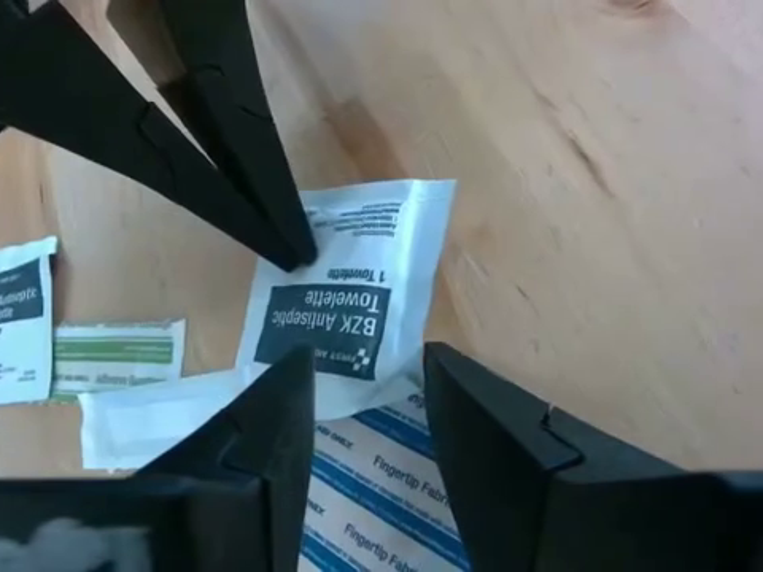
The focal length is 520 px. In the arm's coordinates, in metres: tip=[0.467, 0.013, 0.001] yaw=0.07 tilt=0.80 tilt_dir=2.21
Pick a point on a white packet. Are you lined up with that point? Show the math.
White packet: at (3, 374)
Where the gripper would land if lowered vertically: (389, 372)
Gap right in the picture ≈ -0.133 m
Gap up in the picture ≈ 0.005 m
Picture right, in the arm's axes = (cos(yaw), sin(yaw)) = (cos(0.07), sin(0.07)) = (0.998, 0.070)
Picture up, in the arm's axes = (-sin(yaw), cos(yaw)) = (-0.070, 0.998)
Move = gap right · picture right + gap up · picture up = -0.133 · (0.998, 0.070) + 0.005 · (-0.070, 0.998) = (-0.133, -0.004) m
Target = tip + move = (0.467, 0.013) + (-0.133, -0.004) = (0.334, 0.009) m
Length of the move = √((-0.133)² + (-0.004)²) = 0.133 m
Lined up (within 0.02 m)? 0.133 ≥ 0.02, so no
